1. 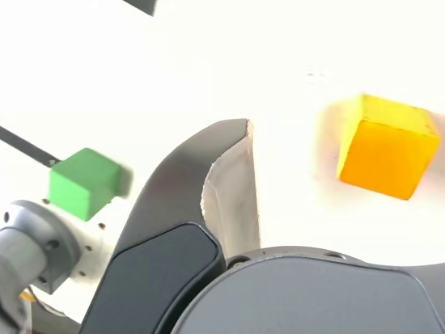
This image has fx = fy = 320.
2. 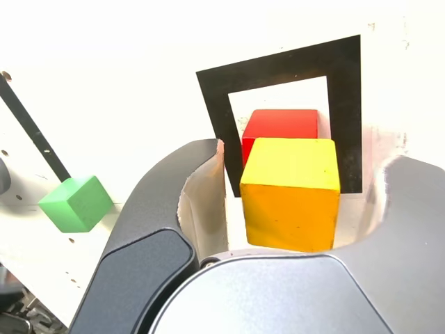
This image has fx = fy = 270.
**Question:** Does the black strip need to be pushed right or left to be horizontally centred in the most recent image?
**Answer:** Right

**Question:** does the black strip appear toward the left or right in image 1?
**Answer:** Left

